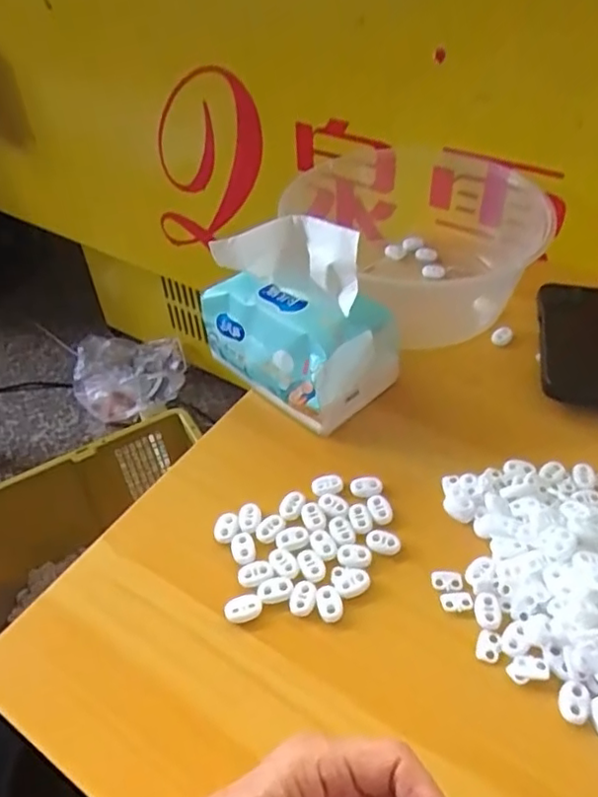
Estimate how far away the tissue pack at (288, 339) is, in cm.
49.1
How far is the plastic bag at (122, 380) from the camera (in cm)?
129.9
